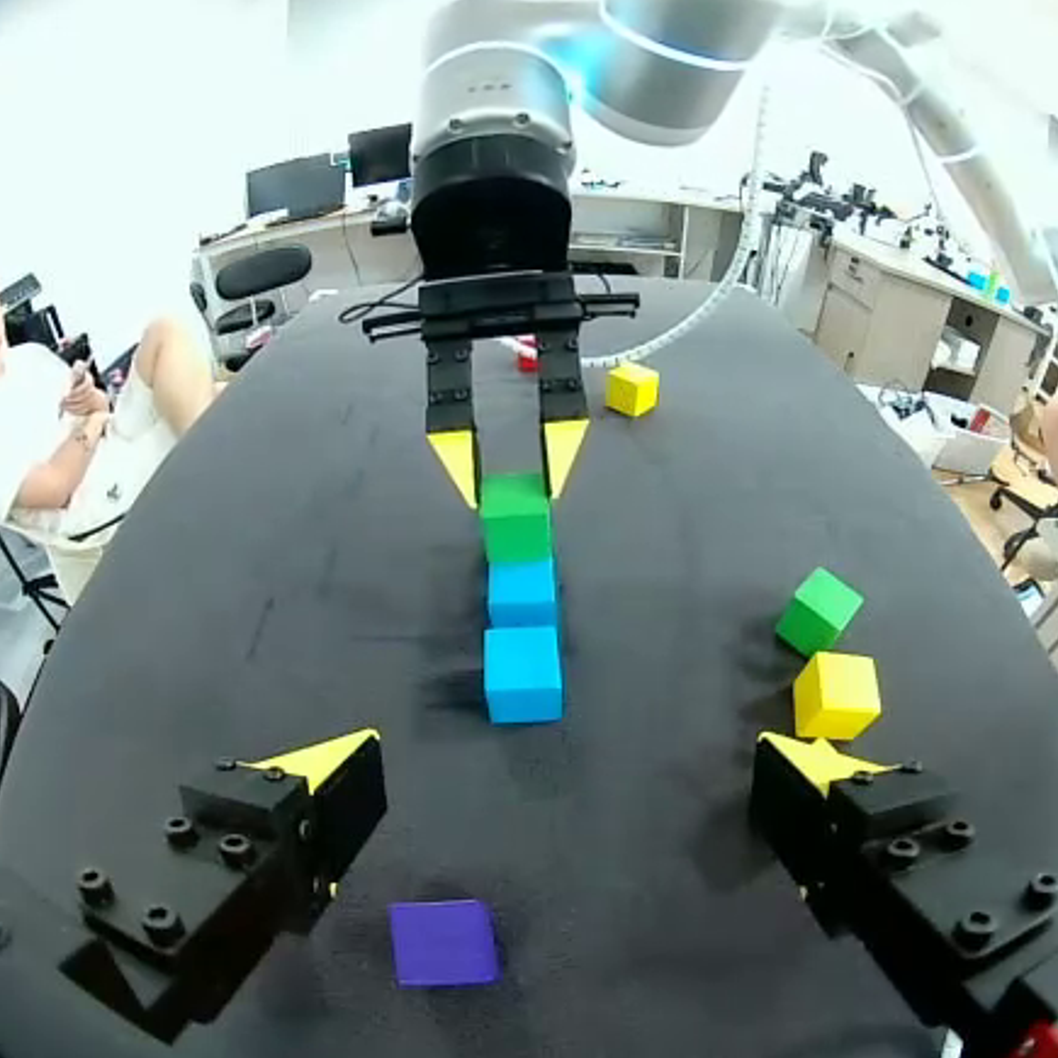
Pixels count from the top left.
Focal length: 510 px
- Suppose the robot picks up the yellow cube seen at <830, 694>, then the purple cube seen at <441, 942>. Which way does its hand move between the picks, left or right?
= left
- Would the green cube seen at <825, 601> get closer to the centre if the camera's view shifted left?
= no
- Were the photo printed and hung upside down on a wall, which of the blue cube seen at <524, 674> or the purple cube seen at <441, 942> would be seen nearer the floor?
= the blue cube
- If this picture were projected onto a screen, which side would the yellow cube seen at <830, 694> be on for the audience in front: right or left?
= right
- For a viewer looking at a mirror reflection of this photo, which item sits on the right-hand side, the blue cube seen at <524, 674> or the green cube seen at <825, 601>?
= the blue cube
- Reading the image from its top edge downward, does the purple cube seen at <441, 942> come before the yellow cube seen at <830, 694>?
= no
